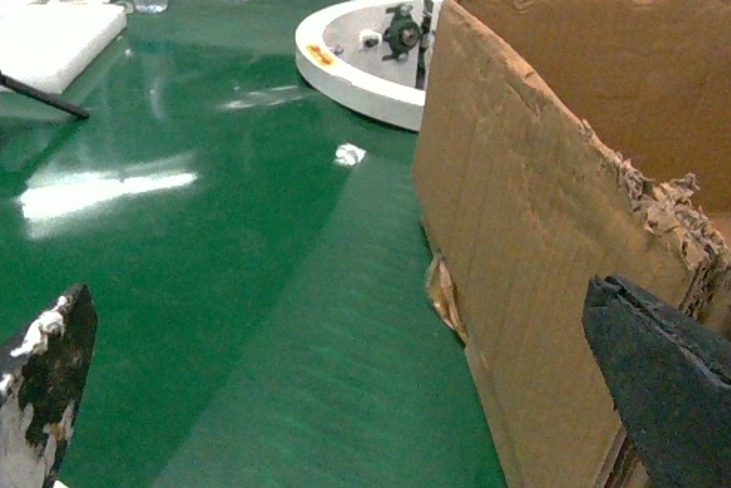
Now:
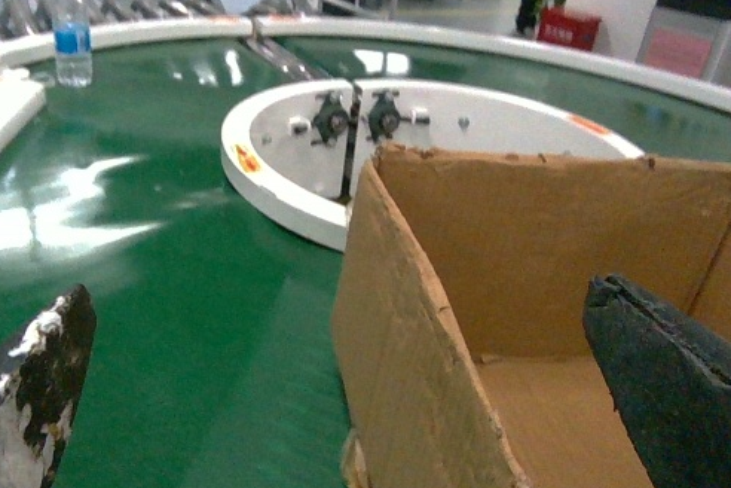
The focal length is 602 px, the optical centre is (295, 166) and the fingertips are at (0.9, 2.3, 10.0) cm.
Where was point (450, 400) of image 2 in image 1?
[537, 146]
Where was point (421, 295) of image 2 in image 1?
[506, 76]
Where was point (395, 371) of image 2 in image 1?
[481, 166]
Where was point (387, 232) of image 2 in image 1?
[469, 47]
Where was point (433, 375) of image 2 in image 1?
[520, 138]
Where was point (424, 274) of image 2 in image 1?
[508, 58]
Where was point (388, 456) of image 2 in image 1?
[474, 248]
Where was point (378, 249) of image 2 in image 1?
[460, 67]
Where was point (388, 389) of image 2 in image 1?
[473, 189]
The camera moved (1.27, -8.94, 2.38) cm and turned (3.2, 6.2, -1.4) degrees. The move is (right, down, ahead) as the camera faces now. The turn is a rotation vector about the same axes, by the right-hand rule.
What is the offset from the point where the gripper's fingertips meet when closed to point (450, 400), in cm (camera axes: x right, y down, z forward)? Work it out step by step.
In image 1: (537, 146)
Lens distortion: small
Corrected for the turn = (537, 146) rotated by (-3.2, -6.2, 1.4) degrees = (464, 185)
Disparity in y = 185 - 400 = -215 px
Pixels from centre = 185 - 166 = 19 px
Depth = (focal length * move down - pixels from centre * move ahead) / disparity = (602 * (-8.94) - 19 * 2.38) / (-215) = (-5381.88 - 45.22) / (-215) = -5427.1 / (-215) = 25.2 cm
Right of the camera = (x - centre x) * depth / focal length = (450 - 295) * 25.2 / 602 = 6.5 cm
Down from the camera = (y - centre y) * depth / focal length = (400 - 166) * 25.2 / 602 = 9.8 cm
Offset = (right, down, depth) - fingertips = (6.5, 9.8, 25.2) - (0.9, 2.3, 10.0) = (5.6, 7.5, 15.2) cm
Would the fingertips close on that exact spot? no
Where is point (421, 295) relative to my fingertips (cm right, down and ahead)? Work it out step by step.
In image 1: (506, 76)
Lens distortion: small
Corrected for the turn = (506, 76) rotated by (-3.2, -6.2, 1.4) degrees = (436, 117)
Disparity in y = 117 - 295 = -178 px
Pixels from centre = 117 - 166 = -49 px
Depth = (focal length * move down - pixels from centre * move ahead) / disparity = (602 * (-8.94) - (-49) * 2.38) / (-178) = (-5381.88 - (-116.62)) / (-178) = -5265.26 / (-178) = 29.6 cm
Right of the camera = (x - centre x) * depth / focal length = (421 - 295) * 29.6 / 602 = 6.2 cm
Down from the camera = (y - centre y) * depth / focal length = (295 - 166) * 29.6 / 602 = 6.3 cm
Offset = (right, down, depth) - fingertips = (6.2, 6.3, 29.6) - (0.9, 2.3, 10.0) = (5.3, 4.0, 19.6) cm
Would the fingertips close on that exact spot? no
